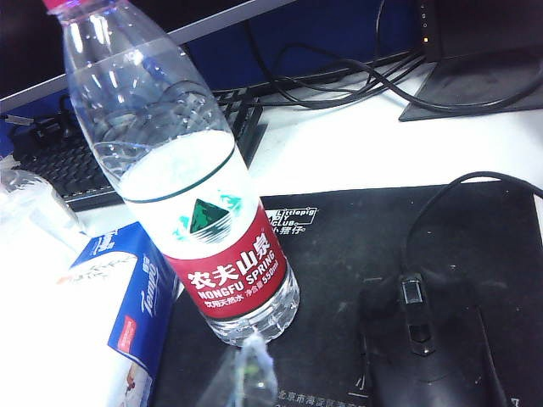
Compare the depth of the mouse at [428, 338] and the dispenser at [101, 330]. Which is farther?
the dispenser
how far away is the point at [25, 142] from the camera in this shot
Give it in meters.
0.652m
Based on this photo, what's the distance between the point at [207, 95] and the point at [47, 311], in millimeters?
187mm
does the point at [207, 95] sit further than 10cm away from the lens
yes
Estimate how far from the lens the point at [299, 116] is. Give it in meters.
0.504m
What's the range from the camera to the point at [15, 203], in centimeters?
39.1cm
